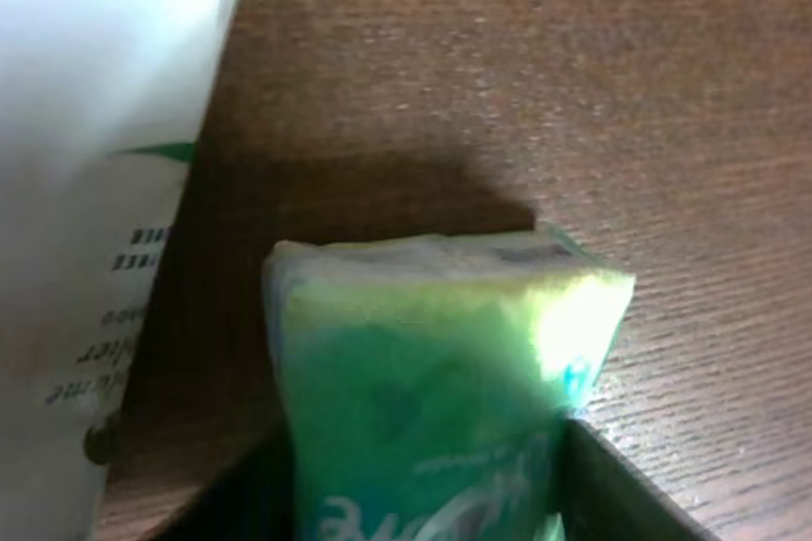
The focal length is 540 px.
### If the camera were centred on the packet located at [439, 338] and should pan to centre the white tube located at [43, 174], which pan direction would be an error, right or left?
right

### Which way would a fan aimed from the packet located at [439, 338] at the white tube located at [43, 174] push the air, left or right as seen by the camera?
left

